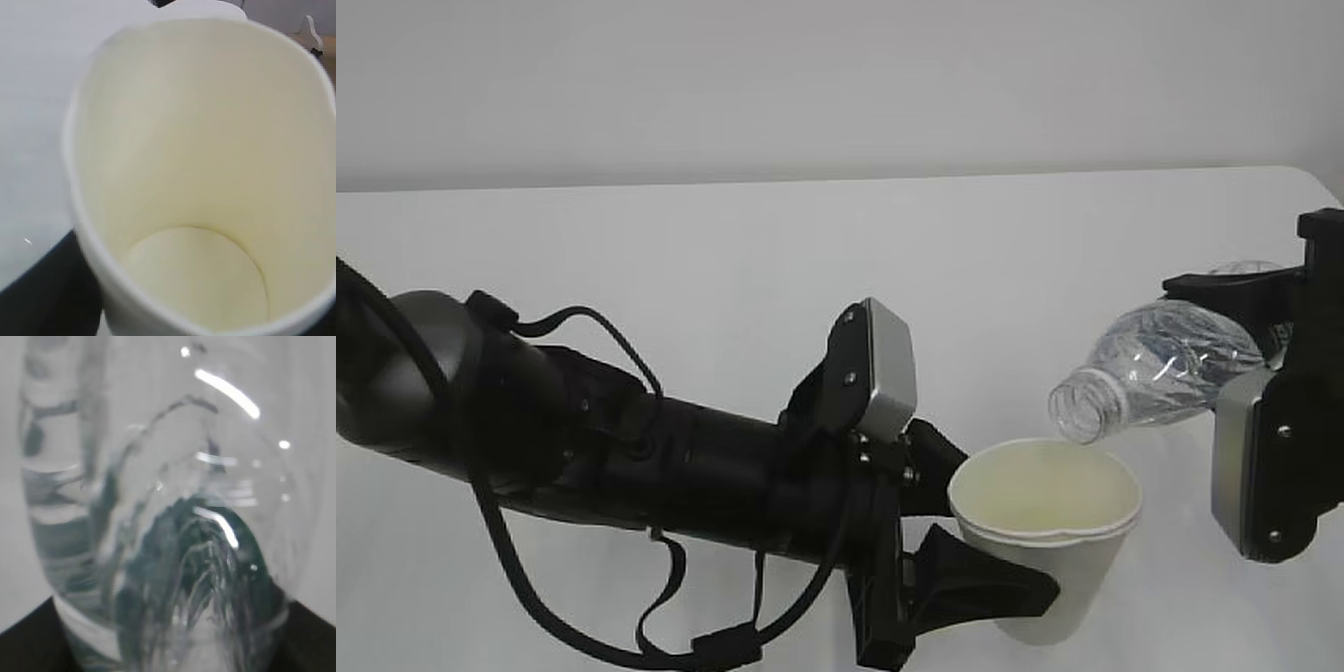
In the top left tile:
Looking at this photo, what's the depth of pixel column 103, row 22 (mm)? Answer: 422mm
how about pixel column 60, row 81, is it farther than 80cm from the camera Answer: no
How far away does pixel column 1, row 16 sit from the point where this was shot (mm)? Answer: 404mm
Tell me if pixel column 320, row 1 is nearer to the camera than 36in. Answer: no
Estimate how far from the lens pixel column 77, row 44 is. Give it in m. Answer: 0.386m
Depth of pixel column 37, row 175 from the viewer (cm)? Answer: 27.0cm
